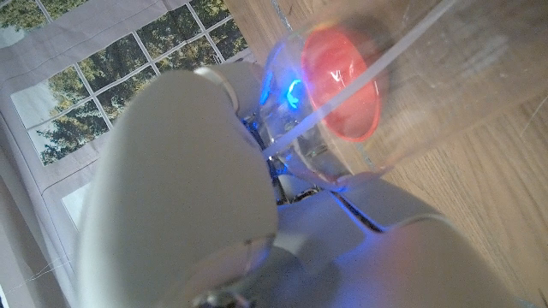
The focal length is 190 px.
> How much distance separates the camera from point (484, 241)?
The distance between the lens and point (484, 241) is 0.23 m.
> So is point (162, 17) further from the camera than 0.3 m, would you say?
yes
> Give the depth of point (482, 192) relative to the camera.
Point (482, 192) is at a depth of 0.21 m.
> Where along the depth axis is point (138, 29), counting from the camera?
Measured from the camera, point (138, 29) is 0.63 m away.
